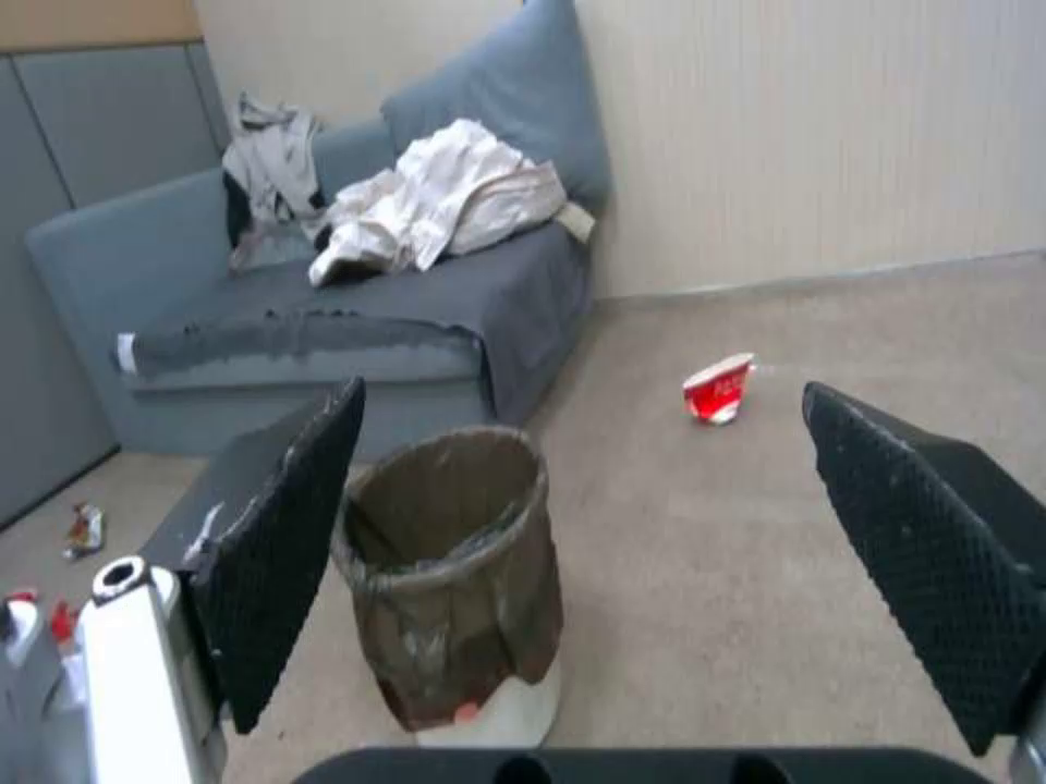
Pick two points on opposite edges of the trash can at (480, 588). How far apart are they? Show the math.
True size ≈ 21.9 cm
Edge pixels: (354, 603), (558, 580)
Size in pixels = √((558 - 354)² + (603 - 580)²) = 205 px
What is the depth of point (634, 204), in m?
1.571
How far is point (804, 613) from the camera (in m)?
0.692
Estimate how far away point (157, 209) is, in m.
1.639
